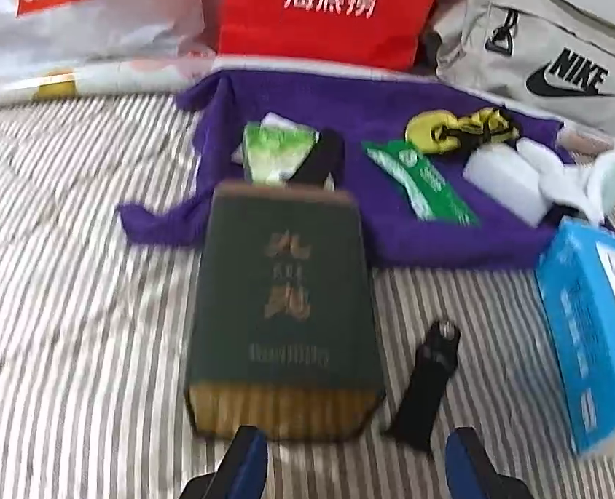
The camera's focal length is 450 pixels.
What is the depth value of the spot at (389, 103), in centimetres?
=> 41.6 centimetres
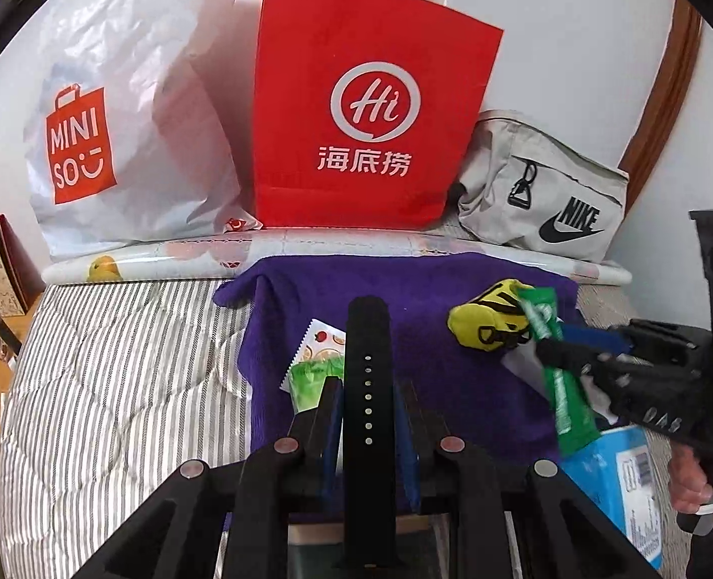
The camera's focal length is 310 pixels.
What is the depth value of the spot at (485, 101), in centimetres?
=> 36.6 centimetres
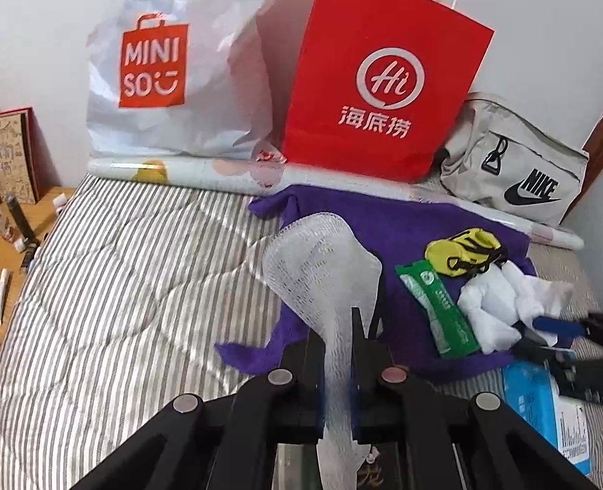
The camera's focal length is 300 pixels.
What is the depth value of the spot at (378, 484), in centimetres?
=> 13.7 centimetres
